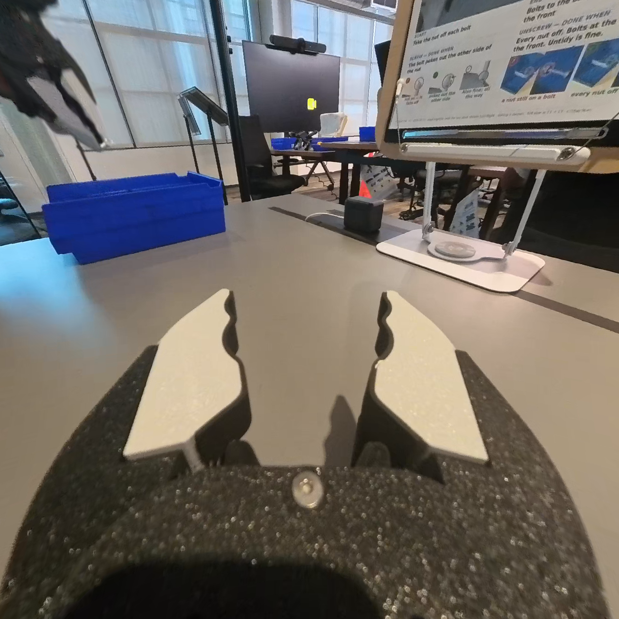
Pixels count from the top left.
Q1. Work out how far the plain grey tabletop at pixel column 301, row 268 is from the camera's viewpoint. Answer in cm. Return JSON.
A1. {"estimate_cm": 41.9}

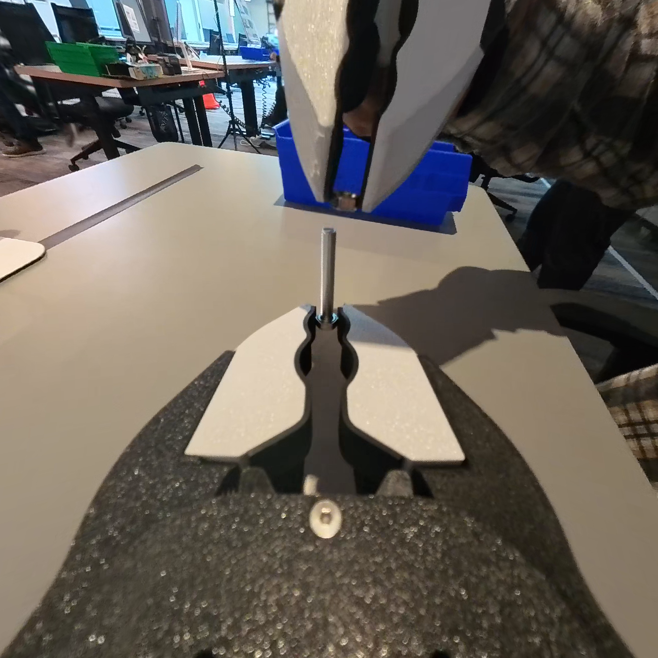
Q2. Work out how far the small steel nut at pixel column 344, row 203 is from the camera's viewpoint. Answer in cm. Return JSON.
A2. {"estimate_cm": 9.7}

